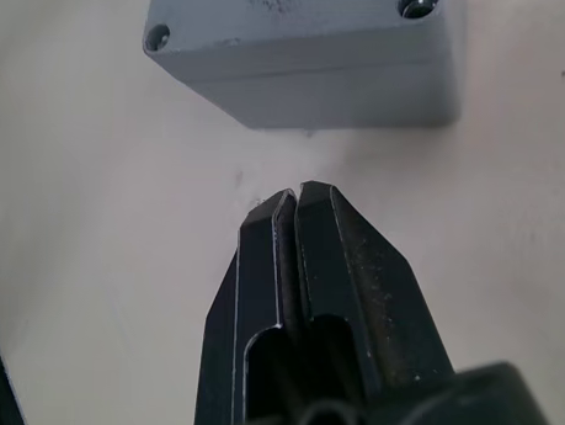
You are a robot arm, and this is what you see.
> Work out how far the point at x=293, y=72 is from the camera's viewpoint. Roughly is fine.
11 cm.
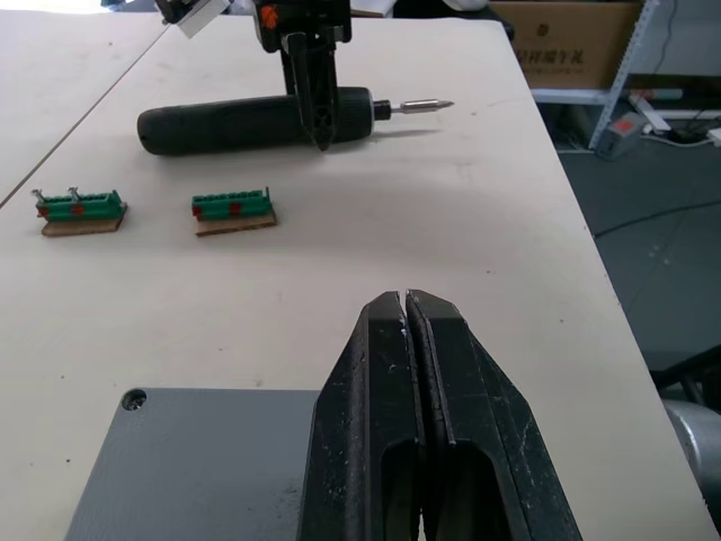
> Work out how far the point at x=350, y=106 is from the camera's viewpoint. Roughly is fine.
33 cm.
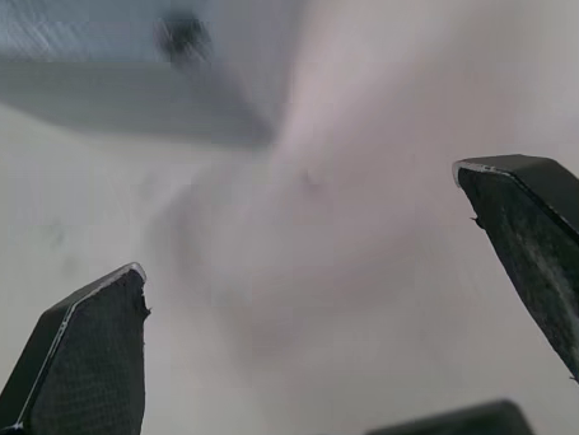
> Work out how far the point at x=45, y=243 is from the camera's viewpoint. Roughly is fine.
12 cm.
